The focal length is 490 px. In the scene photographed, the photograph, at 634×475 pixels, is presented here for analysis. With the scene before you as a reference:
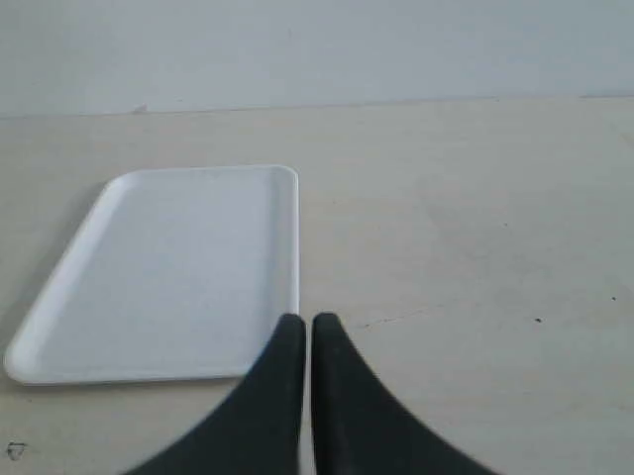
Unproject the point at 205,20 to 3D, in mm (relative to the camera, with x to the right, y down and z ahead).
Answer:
(-132, -237, 592)

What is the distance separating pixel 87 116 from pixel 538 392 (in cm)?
63.1

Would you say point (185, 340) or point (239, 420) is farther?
point (185, 340)

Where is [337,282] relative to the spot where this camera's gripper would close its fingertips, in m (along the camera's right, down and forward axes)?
(0.018, 0.020, 0.263)

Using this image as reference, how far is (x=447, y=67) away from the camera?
63.4 cm

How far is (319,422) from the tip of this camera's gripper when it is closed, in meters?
0.03

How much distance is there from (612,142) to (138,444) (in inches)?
21.85

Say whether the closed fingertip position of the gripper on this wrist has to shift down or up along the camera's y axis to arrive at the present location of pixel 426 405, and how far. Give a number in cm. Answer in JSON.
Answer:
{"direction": "down", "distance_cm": 8.1}

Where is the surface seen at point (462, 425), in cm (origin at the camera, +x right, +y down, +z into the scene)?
(8.4, 12.0, 28.3)

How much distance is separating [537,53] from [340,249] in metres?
0.41

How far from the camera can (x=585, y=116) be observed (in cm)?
61.1

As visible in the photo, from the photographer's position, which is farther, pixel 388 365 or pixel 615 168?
pixel 615 168

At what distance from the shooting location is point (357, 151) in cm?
56.0

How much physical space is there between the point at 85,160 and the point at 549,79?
587mm

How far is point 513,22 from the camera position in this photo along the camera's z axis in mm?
598

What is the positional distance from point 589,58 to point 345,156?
35.1cm

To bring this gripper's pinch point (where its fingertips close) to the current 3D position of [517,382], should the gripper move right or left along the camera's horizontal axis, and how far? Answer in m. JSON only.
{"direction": "right", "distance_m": 0.125}

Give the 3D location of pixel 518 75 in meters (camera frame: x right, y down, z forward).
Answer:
(0.265, -0.184, 0.642)

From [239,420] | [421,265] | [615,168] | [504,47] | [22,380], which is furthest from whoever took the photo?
[504,47]

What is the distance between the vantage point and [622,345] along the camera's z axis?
1.064 ft

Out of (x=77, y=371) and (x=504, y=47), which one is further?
(x=504, y=47)

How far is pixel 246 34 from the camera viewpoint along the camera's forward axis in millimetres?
603

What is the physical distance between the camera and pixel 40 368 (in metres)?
0.33

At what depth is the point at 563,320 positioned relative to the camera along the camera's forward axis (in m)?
0.34

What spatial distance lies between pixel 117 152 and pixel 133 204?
12.6 centimetres

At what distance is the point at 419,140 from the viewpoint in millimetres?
577

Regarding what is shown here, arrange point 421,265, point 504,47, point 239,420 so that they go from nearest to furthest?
point 239,420 → point 421,265 → point 504,47
